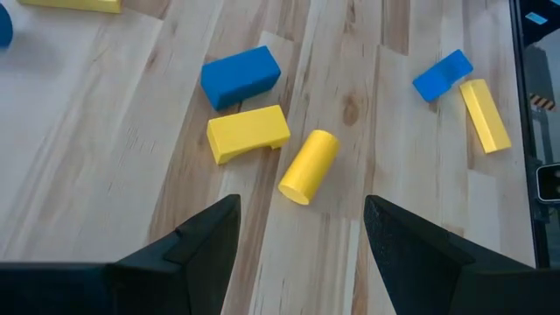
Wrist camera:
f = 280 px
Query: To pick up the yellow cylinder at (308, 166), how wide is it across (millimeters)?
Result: 29 mm.
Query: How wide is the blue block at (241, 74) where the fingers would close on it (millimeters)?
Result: 37 mm.
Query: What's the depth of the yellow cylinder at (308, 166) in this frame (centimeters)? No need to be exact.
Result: 23 cm.
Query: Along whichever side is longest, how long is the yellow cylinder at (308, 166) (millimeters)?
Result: 65 mm.
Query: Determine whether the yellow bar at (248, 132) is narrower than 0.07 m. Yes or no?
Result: Yes.
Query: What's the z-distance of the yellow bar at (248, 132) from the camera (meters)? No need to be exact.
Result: 0.22 m.
